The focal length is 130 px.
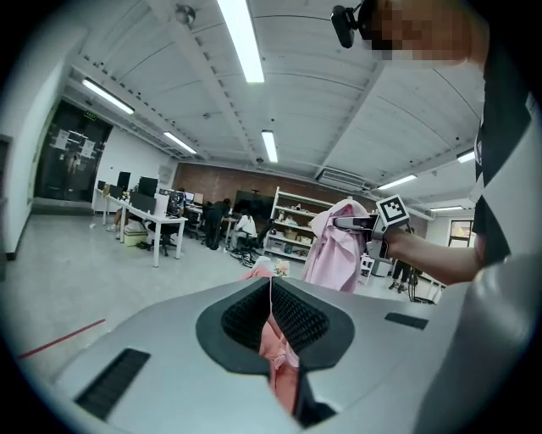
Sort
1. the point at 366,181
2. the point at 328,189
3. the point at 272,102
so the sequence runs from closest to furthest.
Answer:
the point at 272,102 < the point at 366,181 < the point at 328,189

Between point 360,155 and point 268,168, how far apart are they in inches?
120.67

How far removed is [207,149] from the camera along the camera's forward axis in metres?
3.912

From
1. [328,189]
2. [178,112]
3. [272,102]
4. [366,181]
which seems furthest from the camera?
[328,189]

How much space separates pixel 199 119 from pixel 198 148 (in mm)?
1697

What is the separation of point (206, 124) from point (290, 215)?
11.702 ft

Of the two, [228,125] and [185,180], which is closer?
[228,125]

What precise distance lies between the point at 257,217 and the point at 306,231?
5.657ft

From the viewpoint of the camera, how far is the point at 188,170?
4.948 metres

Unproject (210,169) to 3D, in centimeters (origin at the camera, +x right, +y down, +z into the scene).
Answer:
(-246.5, -189.5, 486.2)

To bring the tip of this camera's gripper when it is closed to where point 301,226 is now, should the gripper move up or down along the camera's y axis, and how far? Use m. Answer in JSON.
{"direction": "down", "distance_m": 0.295}

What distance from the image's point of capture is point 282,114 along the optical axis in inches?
79.01

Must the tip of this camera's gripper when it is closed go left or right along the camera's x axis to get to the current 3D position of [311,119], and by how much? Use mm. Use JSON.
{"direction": "right", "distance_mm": 747}

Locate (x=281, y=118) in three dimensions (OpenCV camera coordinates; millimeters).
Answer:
(221, -1883, 2122)

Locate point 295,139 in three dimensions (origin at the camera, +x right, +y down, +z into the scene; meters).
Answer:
(0.604, -1.787, 2.712)

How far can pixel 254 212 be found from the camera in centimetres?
433.1

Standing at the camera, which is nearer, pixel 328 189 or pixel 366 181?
pixel 366 181

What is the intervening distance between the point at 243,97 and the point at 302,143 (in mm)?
1675

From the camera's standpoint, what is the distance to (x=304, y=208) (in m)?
4.379

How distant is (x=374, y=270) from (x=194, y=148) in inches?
300.19

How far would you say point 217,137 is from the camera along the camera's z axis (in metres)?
3.233

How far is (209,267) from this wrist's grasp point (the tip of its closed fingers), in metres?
2.538

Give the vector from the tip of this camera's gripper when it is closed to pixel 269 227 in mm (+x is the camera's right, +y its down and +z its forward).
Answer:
(-20, 271, 3377)

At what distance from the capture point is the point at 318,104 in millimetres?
1587

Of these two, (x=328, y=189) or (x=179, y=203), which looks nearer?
(x=179, y=203)

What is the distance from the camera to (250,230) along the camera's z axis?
3.377m

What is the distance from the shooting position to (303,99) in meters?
1.569
